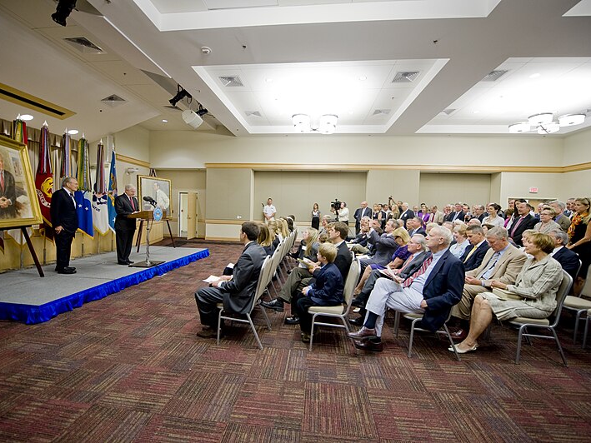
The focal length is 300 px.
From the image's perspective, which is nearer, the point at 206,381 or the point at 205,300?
the point at 206,381

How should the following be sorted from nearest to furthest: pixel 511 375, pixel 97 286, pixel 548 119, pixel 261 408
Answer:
pixel 261 408
pixel 511 375
pixel 97 286
pixel 548 119

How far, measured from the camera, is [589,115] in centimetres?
821

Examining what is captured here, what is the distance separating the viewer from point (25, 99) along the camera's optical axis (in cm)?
500

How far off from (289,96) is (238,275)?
559cm

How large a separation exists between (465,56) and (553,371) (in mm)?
4190

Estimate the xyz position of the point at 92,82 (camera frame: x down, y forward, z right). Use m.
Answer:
(-2.64, 5.51, -3.84)

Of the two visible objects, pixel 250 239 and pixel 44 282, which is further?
pixel 44 282

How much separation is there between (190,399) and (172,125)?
9.82 meters

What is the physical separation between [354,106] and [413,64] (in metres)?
2.52

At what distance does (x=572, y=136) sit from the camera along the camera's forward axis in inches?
373

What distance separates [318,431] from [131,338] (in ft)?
7.09

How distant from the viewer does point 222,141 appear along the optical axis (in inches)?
425

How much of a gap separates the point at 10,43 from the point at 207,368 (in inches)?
201

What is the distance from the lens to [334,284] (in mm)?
2920

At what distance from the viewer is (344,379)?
2.46 m

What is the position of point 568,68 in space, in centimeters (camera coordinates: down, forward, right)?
(-272, 541, 484)

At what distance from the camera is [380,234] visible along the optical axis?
5.65 m

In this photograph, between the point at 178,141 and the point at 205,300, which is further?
the point at 178,141

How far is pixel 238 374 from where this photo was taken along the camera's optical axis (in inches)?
96.7

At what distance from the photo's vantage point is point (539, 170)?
9914 mm

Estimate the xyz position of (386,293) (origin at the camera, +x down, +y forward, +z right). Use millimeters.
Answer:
(705, 2936, 888)

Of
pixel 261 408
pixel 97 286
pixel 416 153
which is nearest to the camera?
pixel 261 408
